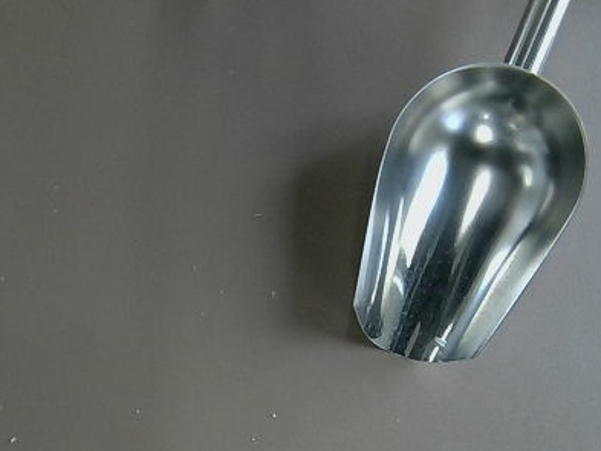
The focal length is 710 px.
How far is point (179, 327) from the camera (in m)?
0.368
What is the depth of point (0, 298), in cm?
36.4
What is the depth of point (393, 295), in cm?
35.8
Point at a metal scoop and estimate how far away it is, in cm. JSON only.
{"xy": [479, 185], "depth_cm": 35.7}
